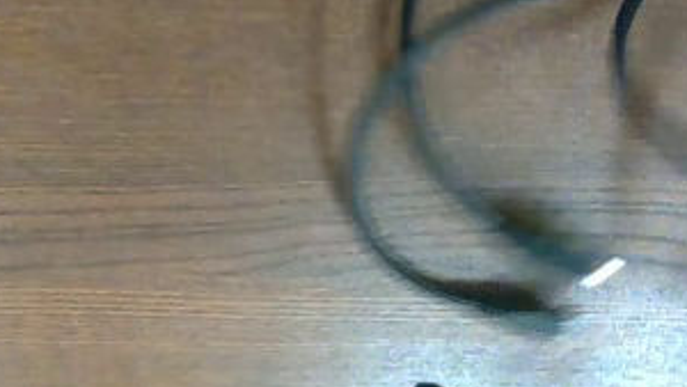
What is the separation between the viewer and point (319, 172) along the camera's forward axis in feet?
0.929

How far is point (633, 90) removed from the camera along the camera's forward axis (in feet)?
1.027

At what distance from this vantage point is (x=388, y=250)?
0.301m

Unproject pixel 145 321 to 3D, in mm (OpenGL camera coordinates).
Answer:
(-76, -49, -279)

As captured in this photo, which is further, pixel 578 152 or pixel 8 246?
pixel 578 152

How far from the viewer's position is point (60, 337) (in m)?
0.270

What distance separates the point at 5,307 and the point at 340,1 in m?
0.167

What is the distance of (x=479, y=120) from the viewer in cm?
29.7

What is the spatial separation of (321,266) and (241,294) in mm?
33

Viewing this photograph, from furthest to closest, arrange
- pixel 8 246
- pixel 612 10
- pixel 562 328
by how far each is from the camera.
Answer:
pixel 562 328, pixel 612 10, pixel 8 246

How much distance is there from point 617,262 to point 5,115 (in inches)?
9.87

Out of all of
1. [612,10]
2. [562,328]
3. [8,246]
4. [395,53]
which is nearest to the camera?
[8,246]

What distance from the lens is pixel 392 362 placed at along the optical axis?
1.034 feet

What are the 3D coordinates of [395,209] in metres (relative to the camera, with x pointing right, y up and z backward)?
(0.018, -0.006, -0.296)

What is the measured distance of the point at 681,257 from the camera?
341 mm

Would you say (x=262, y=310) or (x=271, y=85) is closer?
(x=271, y=85)

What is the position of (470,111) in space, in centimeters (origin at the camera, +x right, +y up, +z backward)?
(4.7, 3.2, -29.5)

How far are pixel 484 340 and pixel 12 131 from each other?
8.10 inches

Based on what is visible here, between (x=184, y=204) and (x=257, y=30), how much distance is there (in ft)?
0.226

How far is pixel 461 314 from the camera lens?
1.044 ft

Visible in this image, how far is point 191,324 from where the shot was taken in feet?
0.933

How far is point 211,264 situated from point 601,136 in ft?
0.529

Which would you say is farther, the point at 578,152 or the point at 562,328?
the point at 562,328
